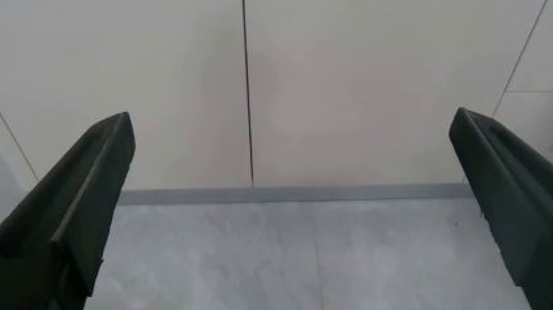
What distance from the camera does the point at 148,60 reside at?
629mm

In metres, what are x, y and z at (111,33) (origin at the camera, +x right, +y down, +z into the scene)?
(-0.237, -0.175, 0.591)

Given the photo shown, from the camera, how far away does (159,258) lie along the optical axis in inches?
34.94

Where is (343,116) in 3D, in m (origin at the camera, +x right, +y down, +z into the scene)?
(0.116, -0.068, 0.740)

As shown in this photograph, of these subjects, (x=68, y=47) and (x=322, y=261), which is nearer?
(x=68, y=47)

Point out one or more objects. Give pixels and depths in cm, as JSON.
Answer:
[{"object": "cabinet doors", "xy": [369, 35], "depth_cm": 62.3}]

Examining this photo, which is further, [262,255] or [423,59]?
[262,255]

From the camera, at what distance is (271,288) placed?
854mm

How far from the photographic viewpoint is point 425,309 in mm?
830

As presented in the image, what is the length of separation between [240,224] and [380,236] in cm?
30.5

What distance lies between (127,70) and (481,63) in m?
0.557

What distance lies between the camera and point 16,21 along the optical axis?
56.7 centimetres

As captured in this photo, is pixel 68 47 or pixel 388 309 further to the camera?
pixel 388 309

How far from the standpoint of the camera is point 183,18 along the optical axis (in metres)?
0.585

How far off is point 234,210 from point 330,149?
0.291 m

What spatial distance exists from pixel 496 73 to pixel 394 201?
0.383 meters

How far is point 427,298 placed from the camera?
2.765 feet

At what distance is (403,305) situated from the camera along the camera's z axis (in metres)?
0.835
